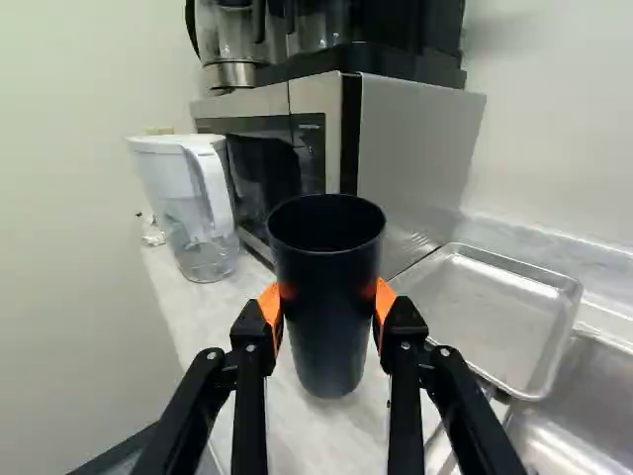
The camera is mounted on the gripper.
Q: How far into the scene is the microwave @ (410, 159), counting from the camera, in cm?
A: It's 32.5 cm away.
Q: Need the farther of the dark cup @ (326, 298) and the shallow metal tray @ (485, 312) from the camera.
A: The shallow metal tray, it's more distant.
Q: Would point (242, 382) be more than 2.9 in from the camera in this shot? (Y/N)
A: Y
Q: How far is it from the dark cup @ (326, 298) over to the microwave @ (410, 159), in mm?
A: Close to 271 mm.
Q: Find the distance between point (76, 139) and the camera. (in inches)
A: 21.9 in from the camera.
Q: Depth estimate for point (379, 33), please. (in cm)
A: Point (379, 33) sits about 33.3 cm away.
